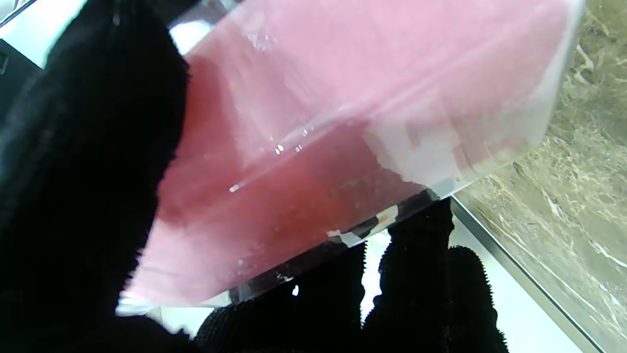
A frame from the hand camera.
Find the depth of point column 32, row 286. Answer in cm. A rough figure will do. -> 5
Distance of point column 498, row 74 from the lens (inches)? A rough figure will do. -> 3
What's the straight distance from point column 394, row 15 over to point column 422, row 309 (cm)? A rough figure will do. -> 9
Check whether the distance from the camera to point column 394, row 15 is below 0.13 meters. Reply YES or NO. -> YES
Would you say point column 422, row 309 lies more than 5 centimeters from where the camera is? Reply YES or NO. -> YES
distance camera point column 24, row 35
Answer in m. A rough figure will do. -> 2.31
